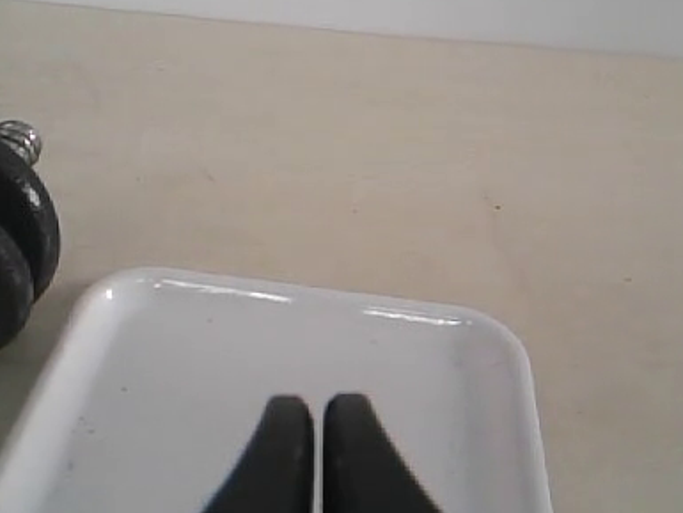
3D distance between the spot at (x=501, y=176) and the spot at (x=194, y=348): 23 centimeters
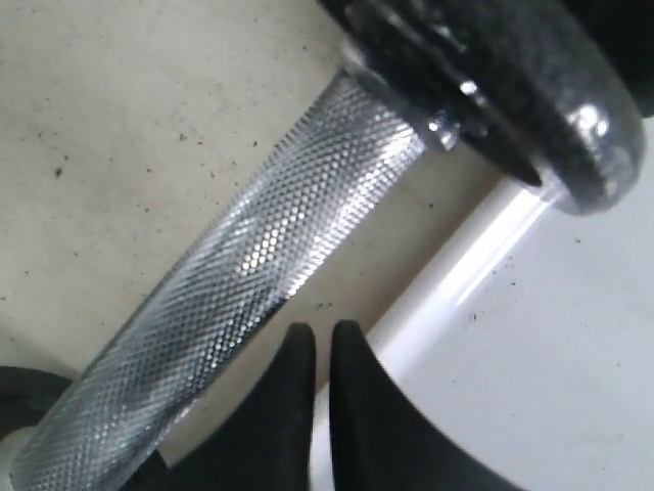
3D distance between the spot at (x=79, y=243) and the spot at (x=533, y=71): 15 centimeters
